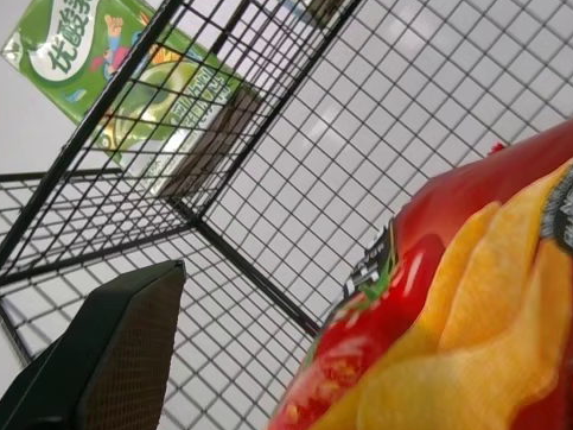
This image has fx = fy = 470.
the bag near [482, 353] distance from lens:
6.6 centimetres
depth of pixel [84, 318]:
7.4 centimetres
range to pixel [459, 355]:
6.7 centimetres
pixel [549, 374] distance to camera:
5.8 centimetres
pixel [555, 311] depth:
6.2 centimetres
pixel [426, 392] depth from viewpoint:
6.7 centimetres
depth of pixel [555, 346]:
5.9 centimetres
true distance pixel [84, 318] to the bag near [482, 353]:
6.1 centimetres
